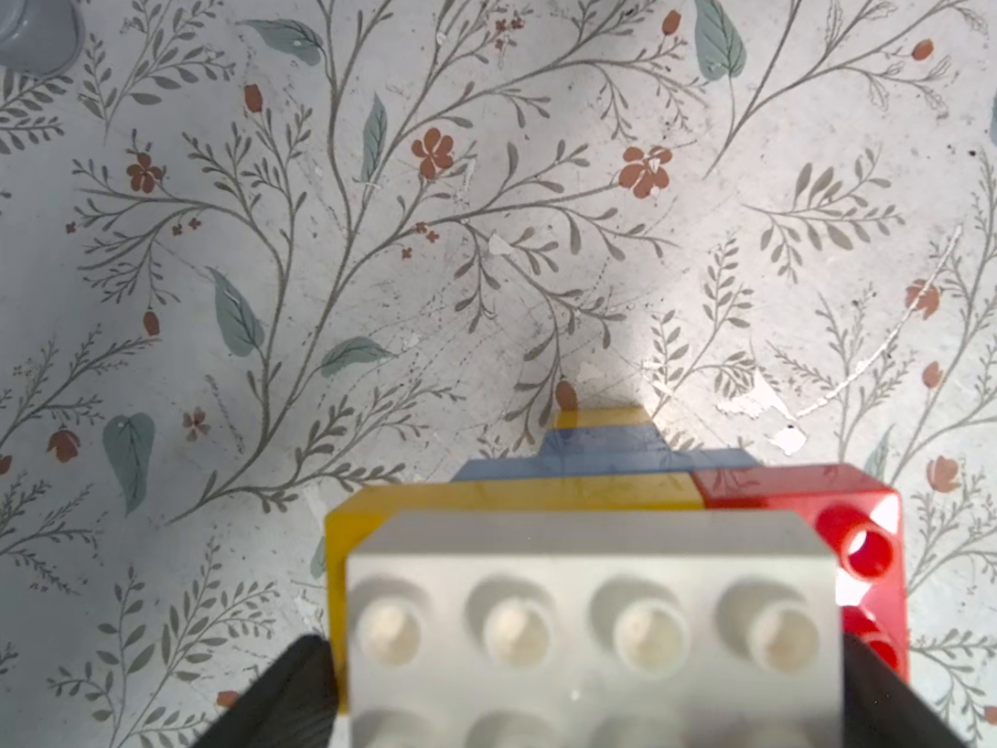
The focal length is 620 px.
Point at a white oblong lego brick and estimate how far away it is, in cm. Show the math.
Location: (770, 630)
Endpoints: (724, 595), (818, 654)
Apparent size = sqrt((818 - 724)^2 + (654 - 595)^2) = 111 px
True size: about 1.3 cm
Depth = focal length * true size / apparent size = 620 * 1.3 / 111 = 7.3 cm
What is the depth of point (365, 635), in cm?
7.8
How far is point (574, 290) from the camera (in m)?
0.219
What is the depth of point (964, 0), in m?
0.215
